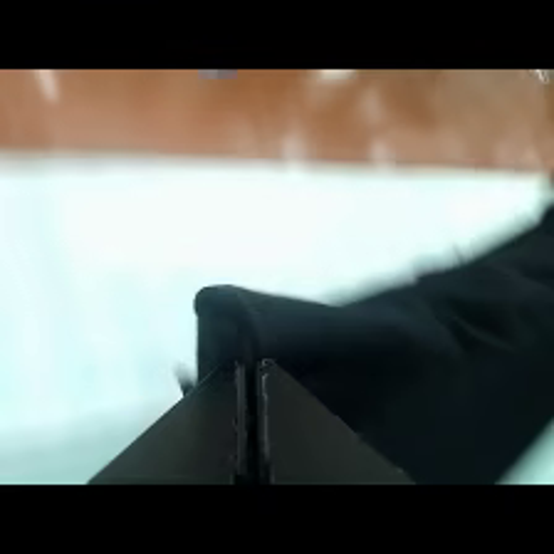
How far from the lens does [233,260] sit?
2.492 ft

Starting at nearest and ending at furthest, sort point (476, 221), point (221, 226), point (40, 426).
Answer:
point (40, 426)
point (221, 226)
point (476, 221)

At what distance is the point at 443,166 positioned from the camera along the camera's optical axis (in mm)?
1133

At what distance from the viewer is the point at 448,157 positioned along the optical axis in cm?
112.9

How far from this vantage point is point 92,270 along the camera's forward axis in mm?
659

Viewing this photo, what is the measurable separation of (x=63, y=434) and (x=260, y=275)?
1.067ft

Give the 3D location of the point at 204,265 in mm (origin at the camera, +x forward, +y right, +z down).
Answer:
(732, -67, -26)

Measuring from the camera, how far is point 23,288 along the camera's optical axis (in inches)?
23.91

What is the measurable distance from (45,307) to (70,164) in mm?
209

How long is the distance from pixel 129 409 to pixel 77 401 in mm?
50

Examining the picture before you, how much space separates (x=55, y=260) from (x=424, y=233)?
601 mm

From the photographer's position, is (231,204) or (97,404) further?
(231,204)

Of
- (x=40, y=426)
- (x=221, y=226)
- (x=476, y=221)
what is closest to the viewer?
(x=40, y=426)

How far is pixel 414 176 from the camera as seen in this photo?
1064 mm

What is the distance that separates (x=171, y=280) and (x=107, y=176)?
0.532 feet

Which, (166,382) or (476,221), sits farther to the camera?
(476,221)

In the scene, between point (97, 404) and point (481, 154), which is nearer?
point (97, 404)

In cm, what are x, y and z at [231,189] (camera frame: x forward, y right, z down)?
(82.9, -3.8, -13.6)

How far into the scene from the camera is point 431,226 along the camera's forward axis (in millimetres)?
1004

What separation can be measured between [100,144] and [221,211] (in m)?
0.176

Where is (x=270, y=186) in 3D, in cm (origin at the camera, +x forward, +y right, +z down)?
(87.1, 1.8, -14.6)

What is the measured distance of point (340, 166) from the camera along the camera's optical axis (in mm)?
974

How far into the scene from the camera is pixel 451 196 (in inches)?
42.73
